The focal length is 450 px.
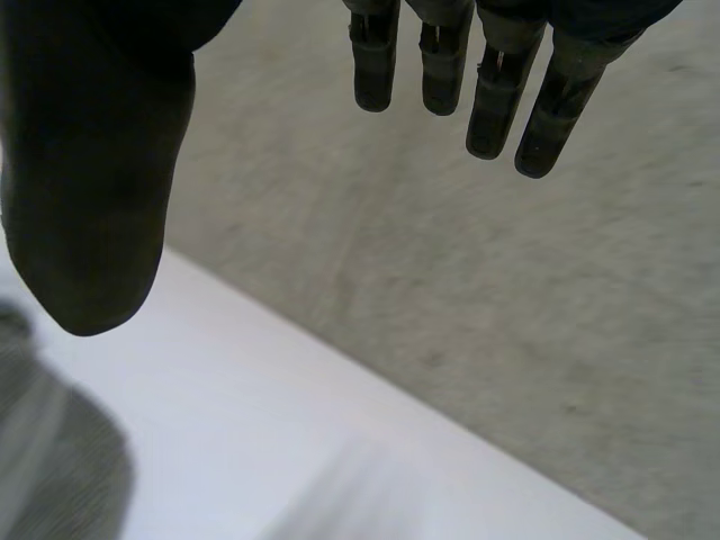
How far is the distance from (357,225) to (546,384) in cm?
36.6

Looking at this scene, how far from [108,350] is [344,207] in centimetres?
39.0

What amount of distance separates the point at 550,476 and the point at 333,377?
0.343 metres

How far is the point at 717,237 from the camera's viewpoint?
0.540m

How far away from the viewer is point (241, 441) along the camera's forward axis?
46.8 centimetres

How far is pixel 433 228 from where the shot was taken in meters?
0.668

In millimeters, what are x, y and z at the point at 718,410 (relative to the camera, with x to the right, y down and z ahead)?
(456, 181, 553)

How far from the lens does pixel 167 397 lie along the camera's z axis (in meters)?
0.484

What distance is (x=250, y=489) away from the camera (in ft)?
1.373

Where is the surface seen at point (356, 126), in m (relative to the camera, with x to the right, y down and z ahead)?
(0.000, -0.221, 0.701)

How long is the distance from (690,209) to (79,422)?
2.379 ft

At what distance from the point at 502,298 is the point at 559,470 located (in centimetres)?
25.8

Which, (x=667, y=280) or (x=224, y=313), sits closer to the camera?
(x=667, y=280)

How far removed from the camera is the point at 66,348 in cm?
49.2

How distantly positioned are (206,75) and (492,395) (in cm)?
72.9

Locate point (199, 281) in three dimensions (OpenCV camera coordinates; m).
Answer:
(-0.267, 0.027, 0.757)

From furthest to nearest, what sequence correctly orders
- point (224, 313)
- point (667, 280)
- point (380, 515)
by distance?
point (224, 313)
point (667, 280)
point (380, 515)

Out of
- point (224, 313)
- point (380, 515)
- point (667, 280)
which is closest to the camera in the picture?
point (380, 515)

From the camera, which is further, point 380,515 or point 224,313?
point 224,313

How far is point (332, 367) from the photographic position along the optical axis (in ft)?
2.240

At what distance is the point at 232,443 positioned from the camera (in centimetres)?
46.0

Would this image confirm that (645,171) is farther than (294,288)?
No

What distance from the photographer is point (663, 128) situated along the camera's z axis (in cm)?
55.2
